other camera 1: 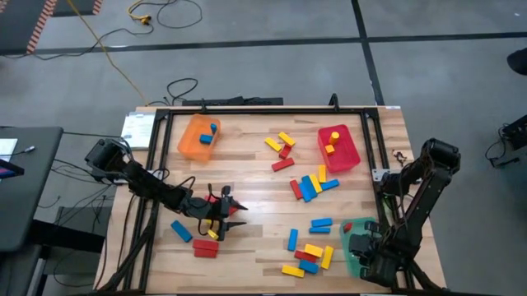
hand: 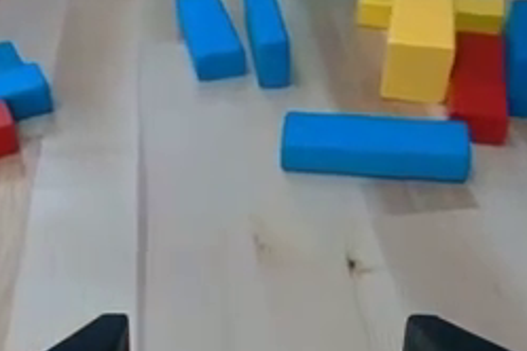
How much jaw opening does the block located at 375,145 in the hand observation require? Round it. About 1 in across.
